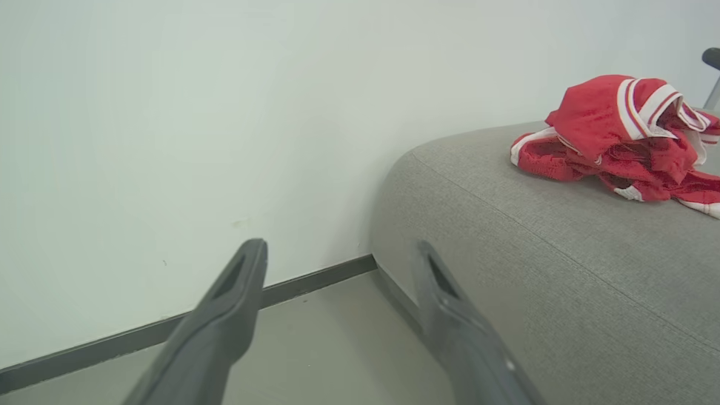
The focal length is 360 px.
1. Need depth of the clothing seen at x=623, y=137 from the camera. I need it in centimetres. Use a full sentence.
Relative to the camera, the clothing seen at x=623, y=137 sits at a depth of 43.0 centimetres.
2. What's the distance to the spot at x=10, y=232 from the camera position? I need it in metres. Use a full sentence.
The spot at x=10, y=232 is at a depth of 0.415 metres.
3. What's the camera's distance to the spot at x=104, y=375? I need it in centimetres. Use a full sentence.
The z-distance from the camera to the spot at x=104, y=375 is 53.8 centimetres.
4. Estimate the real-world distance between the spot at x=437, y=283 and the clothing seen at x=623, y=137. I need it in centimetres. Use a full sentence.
The actual distance between the spot at x=437, y=283 and the clothing seen at x=623, y=137 is close to 43.6 centimetres.
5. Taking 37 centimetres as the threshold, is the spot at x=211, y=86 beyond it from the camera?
Yes
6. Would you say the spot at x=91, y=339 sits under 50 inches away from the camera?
Yes
